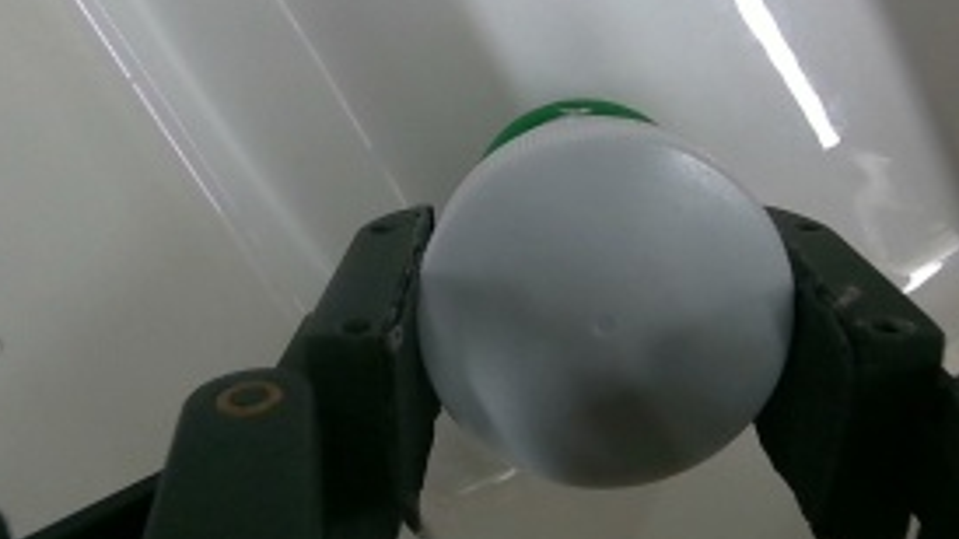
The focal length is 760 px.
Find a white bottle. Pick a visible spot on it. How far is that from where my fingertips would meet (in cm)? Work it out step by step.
Where the fingertips would meet: pixel (587, 271), depth ≈ 11.2 cm
White bottle: pixel (600, 309), depth ≈ 8.2 cm
Forward = object depth - fingertip depth = 8.2 - 11.2 = -3.0 cm
Right of the fingertips ≈ -0.1 cm
Down from the fingertips ≈ 0.2 cm
Straight-line distance = √(forward² + right² + down²) = √((-3.0)² + (-0.1)² + 0.2²) = 3.0 cm
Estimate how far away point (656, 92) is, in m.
0.143
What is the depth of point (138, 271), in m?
0.144
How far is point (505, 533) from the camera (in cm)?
16.0
